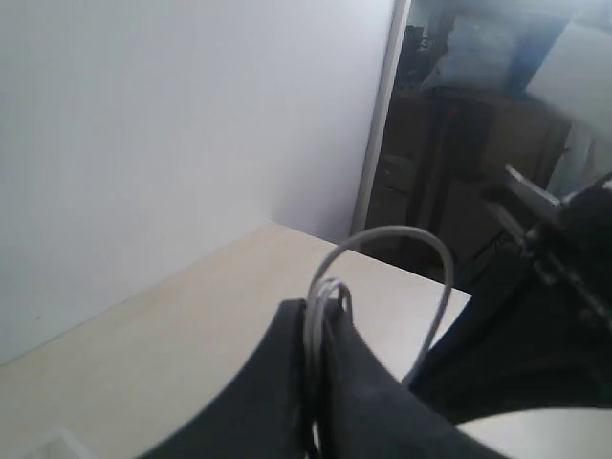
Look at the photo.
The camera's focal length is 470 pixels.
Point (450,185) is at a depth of 275.2 cm.
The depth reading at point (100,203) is 64.2 cm.
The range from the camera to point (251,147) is 92.4 cm.
